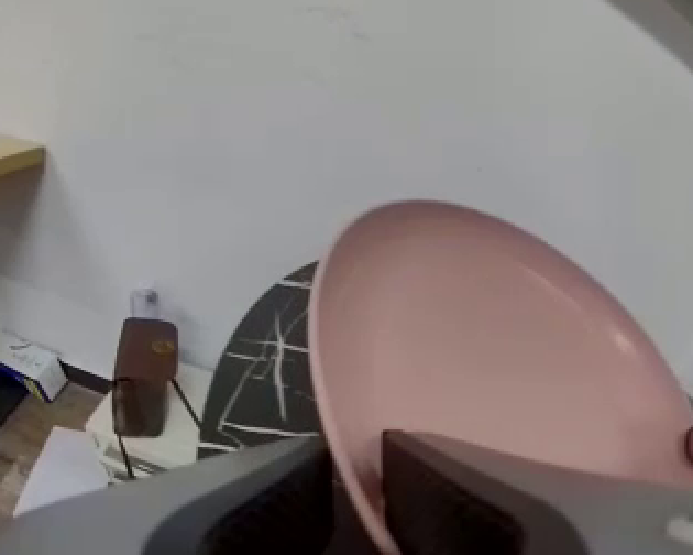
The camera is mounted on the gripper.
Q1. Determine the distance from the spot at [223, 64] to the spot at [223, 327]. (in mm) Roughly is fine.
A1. Approx. 539 mm.

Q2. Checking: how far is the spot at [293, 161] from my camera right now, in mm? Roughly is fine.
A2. Approx. 563 mm.

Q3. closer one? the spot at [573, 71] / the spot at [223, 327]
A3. The spot at [573, 71].

